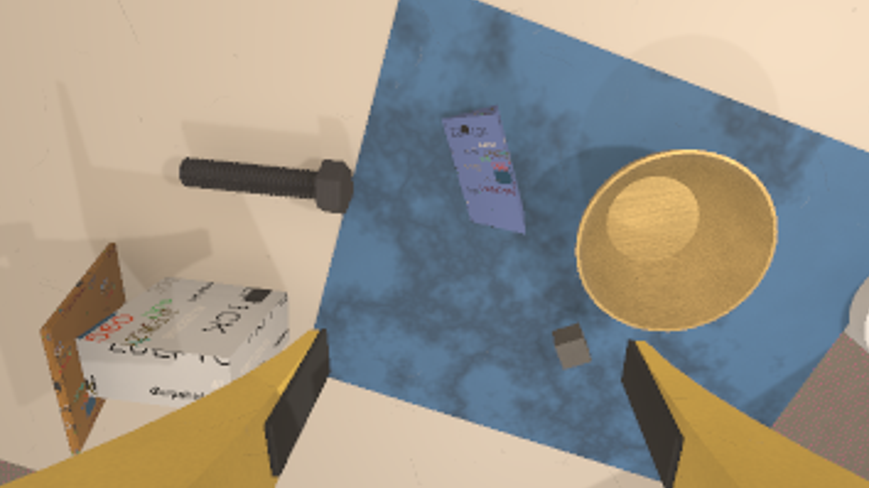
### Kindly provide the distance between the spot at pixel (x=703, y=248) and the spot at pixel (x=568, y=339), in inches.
roughly 4 inches

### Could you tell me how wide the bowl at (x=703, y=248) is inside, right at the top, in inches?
roughly 4 inches

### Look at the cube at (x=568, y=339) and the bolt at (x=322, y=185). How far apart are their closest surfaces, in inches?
roughly 7 inches

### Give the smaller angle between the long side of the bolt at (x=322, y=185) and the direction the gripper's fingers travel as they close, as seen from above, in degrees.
roughly 3°

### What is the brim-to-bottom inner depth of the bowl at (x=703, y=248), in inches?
roughly 2 inches

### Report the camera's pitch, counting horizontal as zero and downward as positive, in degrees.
roughly 67°

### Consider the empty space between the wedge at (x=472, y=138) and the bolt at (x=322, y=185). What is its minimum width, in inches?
roughly 3 inches

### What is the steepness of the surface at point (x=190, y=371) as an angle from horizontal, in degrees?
roughly 0°

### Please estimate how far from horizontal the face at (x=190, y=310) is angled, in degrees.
roughly 90°

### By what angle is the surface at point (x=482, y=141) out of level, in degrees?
roughly 52°

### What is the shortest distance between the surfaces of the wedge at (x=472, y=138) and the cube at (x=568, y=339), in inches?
roughly 4 inches

